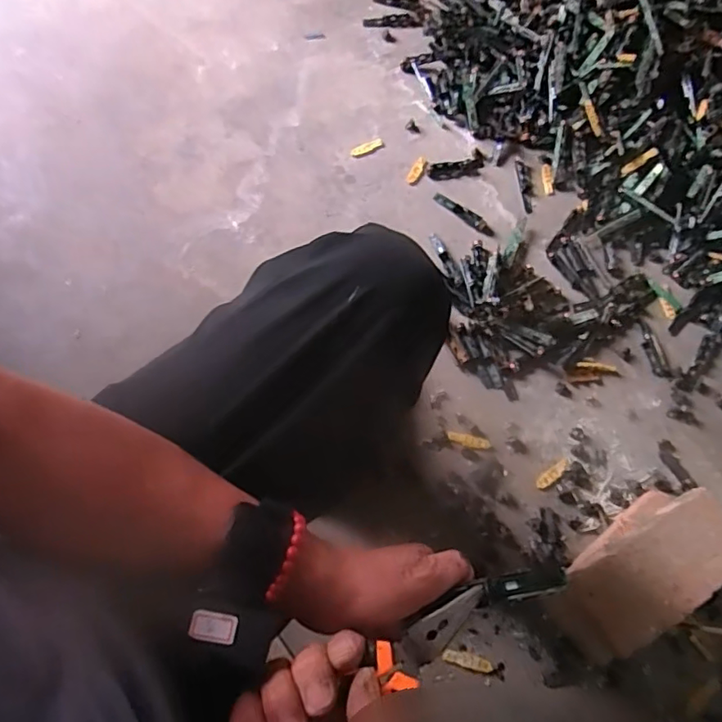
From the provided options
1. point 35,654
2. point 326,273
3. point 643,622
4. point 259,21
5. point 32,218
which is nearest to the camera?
point 35,654

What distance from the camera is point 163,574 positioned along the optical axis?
0.29 meters

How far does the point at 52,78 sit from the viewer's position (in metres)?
1.01

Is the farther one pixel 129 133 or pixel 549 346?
pixel 129 133

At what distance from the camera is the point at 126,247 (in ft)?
2.79

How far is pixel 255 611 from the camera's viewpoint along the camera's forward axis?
1.012 feet

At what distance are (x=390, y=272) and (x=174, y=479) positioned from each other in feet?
0.59

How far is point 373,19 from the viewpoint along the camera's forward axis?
1.01 meters

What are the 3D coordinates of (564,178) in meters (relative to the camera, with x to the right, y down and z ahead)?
(0.331, -0.297, 0.908)

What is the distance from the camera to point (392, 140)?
0.94 m

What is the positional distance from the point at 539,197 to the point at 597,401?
1.131ft

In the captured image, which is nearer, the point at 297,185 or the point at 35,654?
the point at 35,654

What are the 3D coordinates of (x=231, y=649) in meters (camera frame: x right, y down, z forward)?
(-0.069, 0.153, 0.295)

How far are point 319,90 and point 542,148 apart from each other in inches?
15.36

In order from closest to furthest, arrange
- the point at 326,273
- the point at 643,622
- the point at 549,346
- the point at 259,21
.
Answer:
1. the point at 326,273
2. the point at 643,622
3. the point at 549,346
4. the point at 259,21

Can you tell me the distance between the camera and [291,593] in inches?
12.44

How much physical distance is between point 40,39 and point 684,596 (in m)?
1.33

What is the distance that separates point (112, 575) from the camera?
0.28m

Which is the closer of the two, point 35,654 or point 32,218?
point 35,654

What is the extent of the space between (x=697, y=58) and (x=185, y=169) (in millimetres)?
797

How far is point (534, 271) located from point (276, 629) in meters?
0.70

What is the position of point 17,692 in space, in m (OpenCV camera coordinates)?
(-0.143, 0.139, 0.233)

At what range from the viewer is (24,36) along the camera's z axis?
40.87 inches
